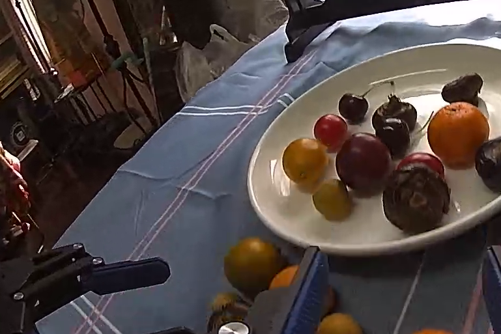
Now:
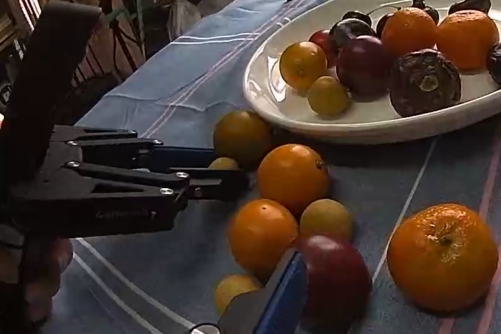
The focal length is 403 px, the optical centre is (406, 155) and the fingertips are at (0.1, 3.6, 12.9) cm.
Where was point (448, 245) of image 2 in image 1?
out of view
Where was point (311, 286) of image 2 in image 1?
out of view
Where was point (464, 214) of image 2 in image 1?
out of view
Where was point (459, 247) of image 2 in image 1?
out of view
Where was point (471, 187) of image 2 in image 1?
[461, 297]
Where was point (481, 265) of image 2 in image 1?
out of view
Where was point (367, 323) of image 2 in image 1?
out of view
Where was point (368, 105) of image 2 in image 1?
[367, 202]
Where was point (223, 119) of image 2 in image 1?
[233, 250]
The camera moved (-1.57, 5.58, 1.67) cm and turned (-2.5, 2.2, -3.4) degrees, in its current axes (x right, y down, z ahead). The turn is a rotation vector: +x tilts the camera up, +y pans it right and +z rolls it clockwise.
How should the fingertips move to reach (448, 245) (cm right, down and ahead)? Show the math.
Same point in image 1: out of view, so can't triangulate
Depth: about 14.4 cm
Right of the camera = (x - centre x) * depth / focal length = (448 - 406) * 14.4 / 403 = 1.5 cm
Down from the camera = (y - centre y) * depth / focal length = (245 - 155) * 14.4 / 403 = 3.2 cm
Offset = (right, down, depth) - fingertips = (1.5, 3.2, 14.4) - (0.1, 3.6, 12.9) = (1.4, -0.4, 1.5) cm
Between the fingers? no
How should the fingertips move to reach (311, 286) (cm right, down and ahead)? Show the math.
Same point in image 1: out of view, so can't triangulate
Depth: about 14.2 cm
Right of the camera: about -3.6 cm
Down from the camera: about 4.9 cm
Offset = (right, down, depth) - fingertips = (-3.6, 4.9, 14.2) - (0.1, 3.6, 12.9) = (-3.7, 1.3, 1.3) cm
Between the fingers? maybe
